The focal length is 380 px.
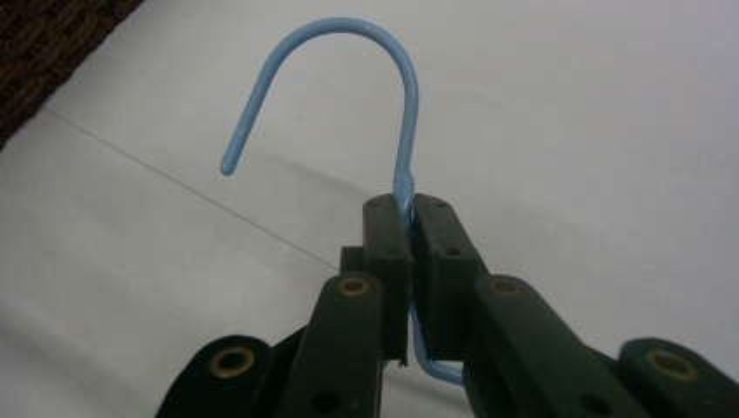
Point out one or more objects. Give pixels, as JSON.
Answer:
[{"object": "hook", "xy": [344, 25]}]

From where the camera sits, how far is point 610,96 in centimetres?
17.9

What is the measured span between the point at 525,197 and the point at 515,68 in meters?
0.071

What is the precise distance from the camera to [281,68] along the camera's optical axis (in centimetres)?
20.8

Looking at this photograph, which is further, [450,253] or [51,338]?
[51,338]

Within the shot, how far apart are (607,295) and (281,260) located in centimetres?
13.3

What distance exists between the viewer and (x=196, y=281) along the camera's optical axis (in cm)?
16.8

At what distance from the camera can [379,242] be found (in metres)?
0.083

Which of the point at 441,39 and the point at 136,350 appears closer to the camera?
the point at 136,350

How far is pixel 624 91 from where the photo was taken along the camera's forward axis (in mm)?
179

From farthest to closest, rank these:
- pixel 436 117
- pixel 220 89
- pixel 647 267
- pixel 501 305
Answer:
pixel 220 89, pixel 436 117, pixel 647 267, pixel 501 305

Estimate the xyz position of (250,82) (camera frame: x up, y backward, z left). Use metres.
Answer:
(0.069, -0.208, 0.065)

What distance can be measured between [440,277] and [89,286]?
174 mm

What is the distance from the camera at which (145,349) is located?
159 millimetres

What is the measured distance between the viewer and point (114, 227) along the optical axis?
0.183 meters

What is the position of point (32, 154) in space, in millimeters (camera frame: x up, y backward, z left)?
(30, -206, 184)

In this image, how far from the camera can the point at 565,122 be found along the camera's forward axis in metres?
0.176

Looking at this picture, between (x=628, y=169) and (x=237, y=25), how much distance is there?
0.221 meters
